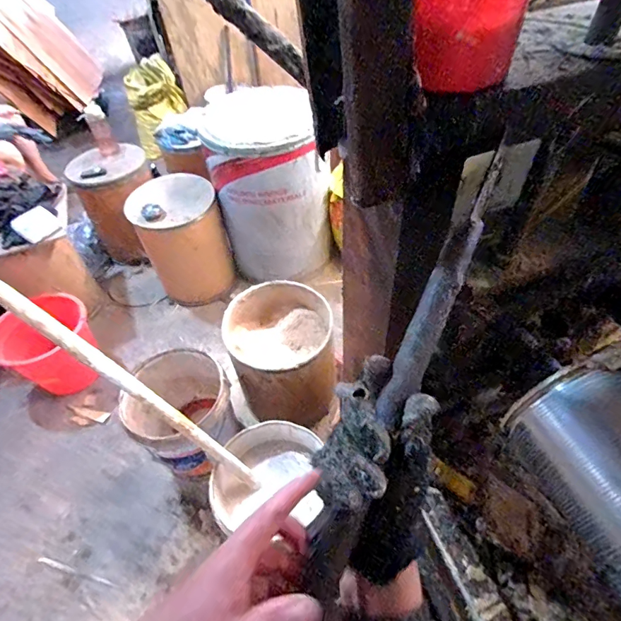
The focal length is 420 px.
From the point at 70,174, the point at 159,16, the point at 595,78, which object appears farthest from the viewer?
the point at 159,16

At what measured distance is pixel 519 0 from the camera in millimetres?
323

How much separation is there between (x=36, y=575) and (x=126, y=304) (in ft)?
3.32

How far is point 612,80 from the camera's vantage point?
390 mm

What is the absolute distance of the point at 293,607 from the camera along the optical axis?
0.753 ft

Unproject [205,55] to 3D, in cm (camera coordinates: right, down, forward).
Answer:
(-57.3, -139.1, 232.4)

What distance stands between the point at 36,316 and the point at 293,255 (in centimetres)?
106.5

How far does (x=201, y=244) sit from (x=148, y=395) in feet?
3.06

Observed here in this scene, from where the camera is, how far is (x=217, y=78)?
7.948ft

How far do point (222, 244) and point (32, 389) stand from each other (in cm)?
88.1

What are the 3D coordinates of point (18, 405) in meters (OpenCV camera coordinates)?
(-1.063, 0.344, 1.549)

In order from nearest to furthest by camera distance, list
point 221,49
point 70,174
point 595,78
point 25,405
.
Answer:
point 595,78 → point 25,405 → point 70,174 → point 221,49

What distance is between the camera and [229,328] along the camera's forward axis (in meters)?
1.30

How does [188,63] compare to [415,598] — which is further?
[188,63]

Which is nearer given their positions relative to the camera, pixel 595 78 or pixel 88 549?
pixel 595 78

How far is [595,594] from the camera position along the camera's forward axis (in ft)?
2.23

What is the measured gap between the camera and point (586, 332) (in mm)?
809

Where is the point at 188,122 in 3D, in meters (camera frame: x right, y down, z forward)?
(-0.546, -0.846, 1.916)

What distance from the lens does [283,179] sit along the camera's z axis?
1.50 metres

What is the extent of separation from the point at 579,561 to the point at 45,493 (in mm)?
1444

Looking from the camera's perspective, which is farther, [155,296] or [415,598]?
[155,296]

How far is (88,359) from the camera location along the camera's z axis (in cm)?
88.8

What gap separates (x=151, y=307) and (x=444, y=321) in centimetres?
167.2
